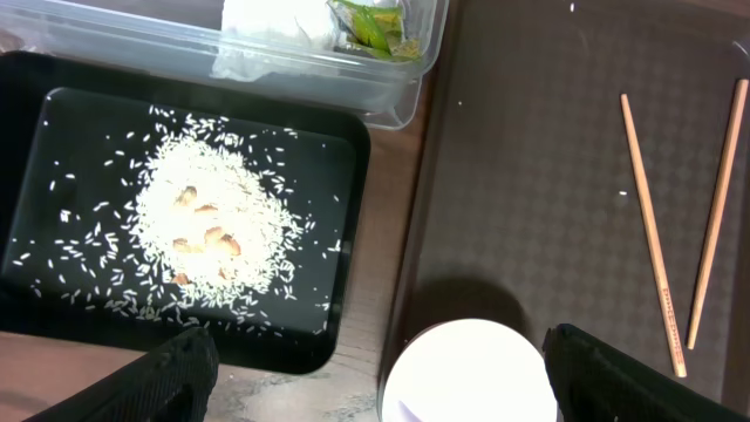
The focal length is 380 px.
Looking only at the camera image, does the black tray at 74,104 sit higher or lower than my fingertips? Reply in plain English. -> In the camera image, the black tray at 74,104 appears higher than the fingertips.
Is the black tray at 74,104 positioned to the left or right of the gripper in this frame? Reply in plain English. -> For alignment with the black tray at 74,104, the direction of travel is left.
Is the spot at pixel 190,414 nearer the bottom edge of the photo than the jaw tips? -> Yes.
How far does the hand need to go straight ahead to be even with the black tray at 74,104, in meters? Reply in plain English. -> The forward offset of the black tray at 74,104 from the gripper's fingertips along the gripper's axis is 0.236 m.
